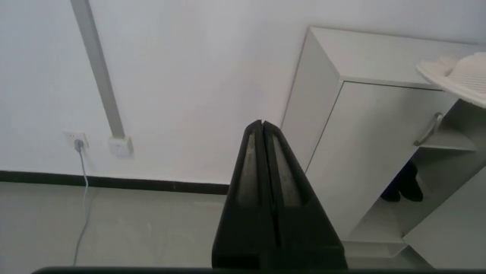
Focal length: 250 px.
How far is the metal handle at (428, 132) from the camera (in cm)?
51.9
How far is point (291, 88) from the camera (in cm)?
77.1
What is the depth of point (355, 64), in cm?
47.6
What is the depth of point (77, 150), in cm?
91.9
